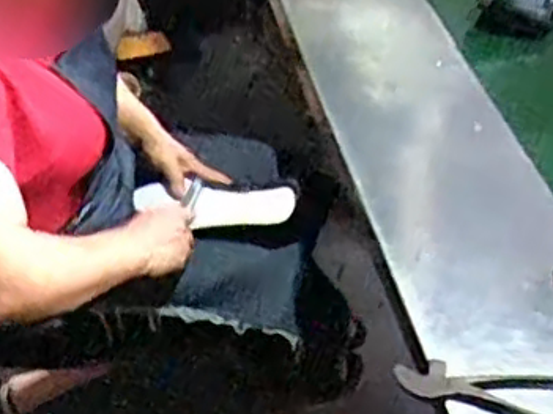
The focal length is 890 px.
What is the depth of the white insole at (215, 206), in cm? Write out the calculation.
Opposite edges: (134, 206), (295, 208)
Real size: about 22.0 cm
Size in the image = sqrt((295 - 134)^2 + (208 - 206)^2) = 161 px
Depth = focal length * real size / size in the image = 890 * 22.0 / 161 = 121.6 cm
